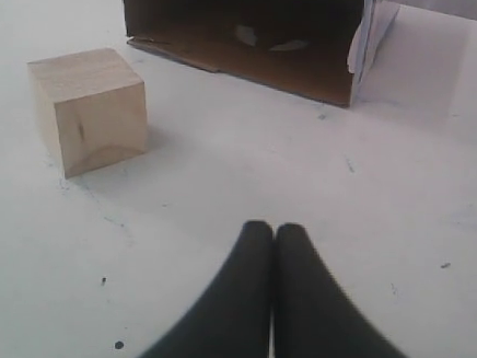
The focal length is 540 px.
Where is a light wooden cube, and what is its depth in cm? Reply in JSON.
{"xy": [90, 94], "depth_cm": 35.4}
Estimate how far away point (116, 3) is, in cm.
62.5
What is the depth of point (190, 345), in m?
0.07
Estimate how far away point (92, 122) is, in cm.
36.4
